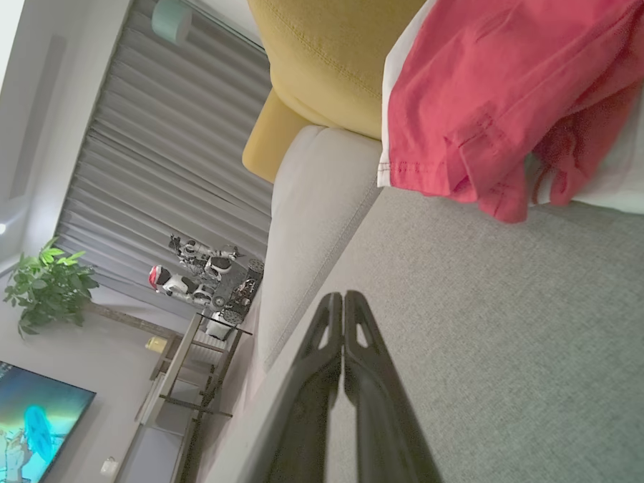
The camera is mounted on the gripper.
Question: From where this photo was taken, how far away is the garment at 524,96?
[A] 0.50 m
[B] 0.95 m
[C] 0.27 m
[D] 0.14 m
Answer: D

Question: Determine whether the point at 132,474 or the plant at 50,286 is closer to the camera.
[A] the plant at 50,286
[B] the point at 132,474
Answer: B

Question: Which of these two is further from the camera: the point at 162,363, the point at 174,322?
[A] the point at 162,363
[B] the point at 174,322
Answer: B

Question: Which is nearer in depth, the point at 130,457 or the point at 253,265?
[A] the point at 130,457
[B] the point at 253,265
Answer: A

Question: Let me know the depth of the point at 49,49.
[A] 1.00 m
[B] 3.01 m
[C] 2.08 m
[D] 1.44 m
Answer: B

